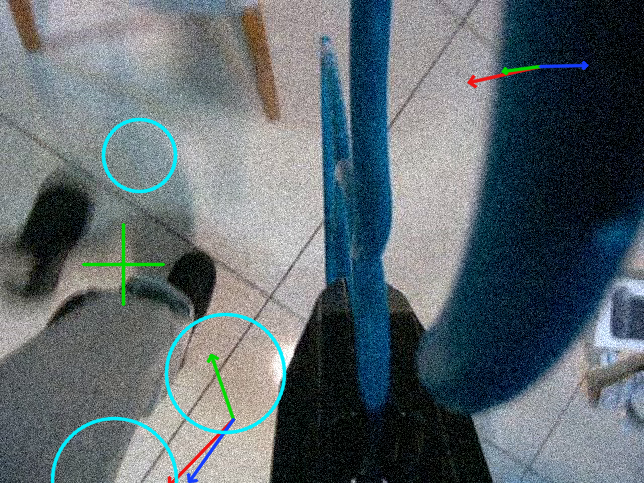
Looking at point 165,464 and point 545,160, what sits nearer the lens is point 545,160.
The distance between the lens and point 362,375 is 6.8 centimeters.
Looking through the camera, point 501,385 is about 6.8 centimeters away.
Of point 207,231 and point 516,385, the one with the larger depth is point 207,231.
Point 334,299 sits 8.3 centimeters from the camera.
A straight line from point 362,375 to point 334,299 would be 1.9 centimeters long.
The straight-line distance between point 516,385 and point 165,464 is 66.5 centimeters.
